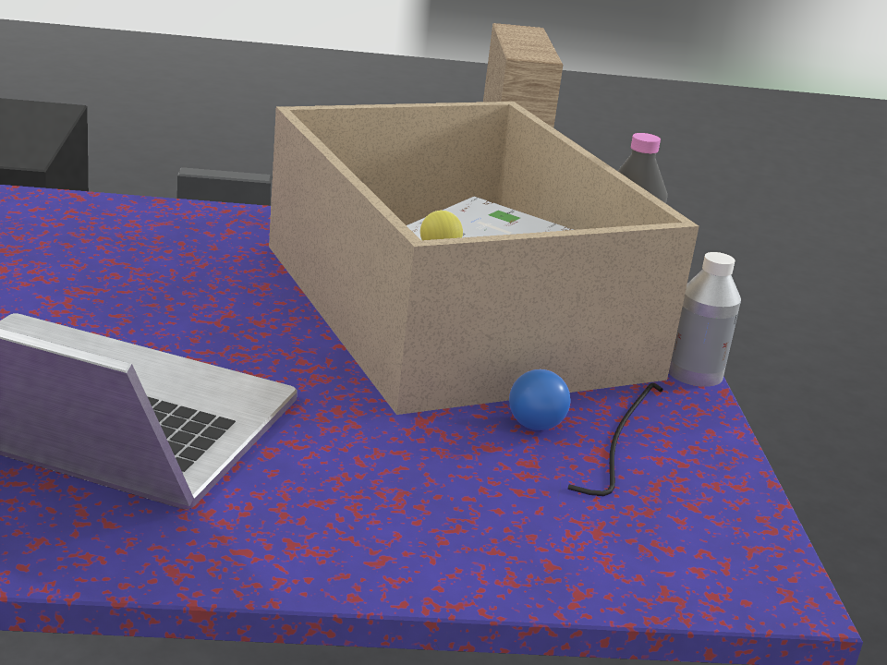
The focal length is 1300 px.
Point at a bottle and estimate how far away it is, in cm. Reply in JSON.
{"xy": [706, 323], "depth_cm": 129.8}
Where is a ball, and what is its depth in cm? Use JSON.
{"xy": [540, 400], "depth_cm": 117.8}
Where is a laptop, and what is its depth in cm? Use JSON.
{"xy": [115, 417], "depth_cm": 94.2}
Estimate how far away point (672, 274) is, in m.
1.272
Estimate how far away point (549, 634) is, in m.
0.962
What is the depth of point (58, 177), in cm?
316.8
